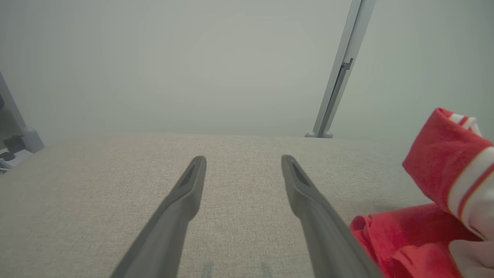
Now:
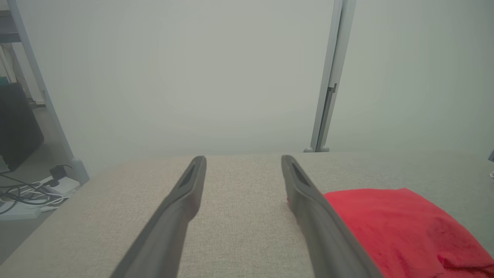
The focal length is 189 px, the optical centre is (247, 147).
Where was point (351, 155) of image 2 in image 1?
[373, 143]
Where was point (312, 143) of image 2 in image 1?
[316, 125]
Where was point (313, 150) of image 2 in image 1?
[316, 134]
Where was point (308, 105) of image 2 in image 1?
[317, 81]
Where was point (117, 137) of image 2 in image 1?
[80, 103]
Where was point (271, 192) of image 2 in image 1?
[282, 191]
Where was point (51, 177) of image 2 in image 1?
[6, 150]
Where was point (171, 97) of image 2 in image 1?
[149, 56]
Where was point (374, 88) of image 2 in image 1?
[393, 69]
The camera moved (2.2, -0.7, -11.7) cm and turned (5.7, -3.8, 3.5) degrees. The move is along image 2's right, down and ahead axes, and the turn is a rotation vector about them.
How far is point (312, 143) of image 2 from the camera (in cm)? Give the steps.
Same point in image 1: (316, 125)
Lens distortion: small
Corrected for the turn = (316, 125) rotated by (-5.7, 3.8, -3.5) degrees = (329, 139)
Shift in x = 329 − 312 = 17 px
Pixels from centre = 329 − 247 = 82 px
Depth = (focal length × move right − pixels from centre × move ahead) / shift = (189 × 2.2 − 82 × (-11.7)) / 17 = (415.8 − (-959.4)) / 17 = 1375.2 / 17 = 80.9 cm
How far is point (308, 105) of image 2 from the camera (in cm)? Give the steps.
Same point in image 1: (317, 81)
Lens distortion: small
Corrected for the turn = (317, 81) rotated by (-5.7, 3.8, -3.5) degrees = (326, 96)
Shift in x = 326 − 308 = 18 px
Pixels from centre = 326 − 247 = 79 px
Depth = (focal length × move right − pixels from centre × move ahead) / shift = (189 × 2.2 − 79 × (-11.7)) / 18 = (415.8 − (-924.3)) / 18 = 1340.1 / 18 = 74.4 cm
